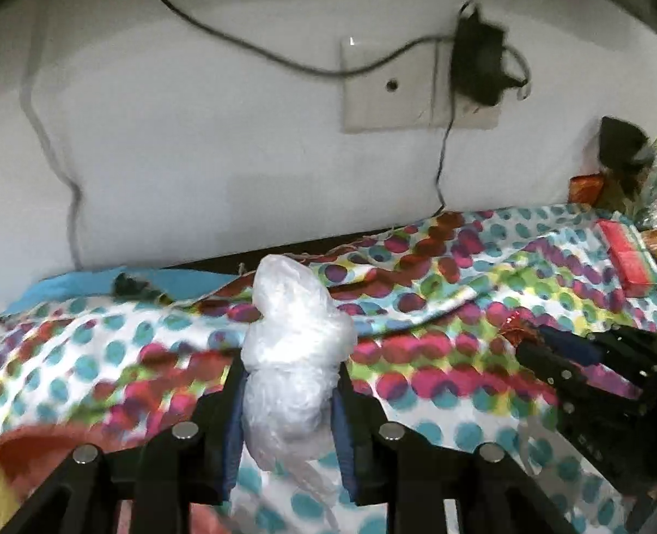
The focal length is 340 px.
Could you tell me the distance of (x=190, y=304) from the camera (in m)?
0.276

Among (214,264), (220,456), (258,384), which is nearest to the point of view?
(220,456)

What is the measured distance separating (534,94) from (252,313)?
373mm

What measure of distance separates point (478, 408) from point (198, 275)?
0.275 m

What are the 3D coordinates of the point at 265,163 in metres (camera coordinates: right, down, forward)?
(-0.055, -0.093, 0.286)

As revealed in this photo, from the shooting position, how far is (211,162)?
0.887 feet

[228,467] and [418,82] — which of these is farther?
[418,82]

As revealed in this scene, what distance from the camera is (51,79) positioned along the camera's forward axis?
0.167 m

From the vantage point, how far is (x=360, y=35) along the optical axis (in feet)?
0.716

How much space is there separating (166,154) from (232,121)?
0.065m

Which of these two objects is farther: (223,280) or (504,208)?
(504,208)

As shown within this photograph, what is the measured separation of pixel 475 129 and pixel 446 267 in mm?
147

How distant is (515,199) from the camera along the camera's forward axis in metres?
0.389

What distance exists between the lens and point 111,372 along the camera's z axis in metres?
0.233

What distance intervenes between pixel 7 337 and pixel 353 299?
37.8cm

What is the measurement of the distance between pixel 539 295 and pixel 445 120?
0.199 metres

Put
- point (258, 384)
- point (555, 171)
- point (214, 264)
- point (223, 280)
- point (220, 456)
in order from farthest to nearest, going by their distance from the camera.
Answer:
point (555, 171)
point (214, 264)
point (223, 280)
point (258, 384)
point (220, 456)

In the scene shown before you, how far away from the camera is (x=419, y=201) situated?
0.358 meters

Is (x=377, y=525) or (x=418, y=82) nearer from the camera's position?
(x=377, y=525)

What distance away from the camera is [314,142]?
0.283 m

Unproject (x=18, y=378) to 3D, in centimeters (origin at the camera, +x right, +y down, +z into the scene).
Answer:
(-29.0, 10.6, 20.1)

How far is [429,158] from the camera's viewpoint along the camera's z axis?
320 millimetres

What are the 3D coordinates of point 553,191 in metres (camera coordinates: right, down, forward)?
(0.327, -0.109, 0.395)
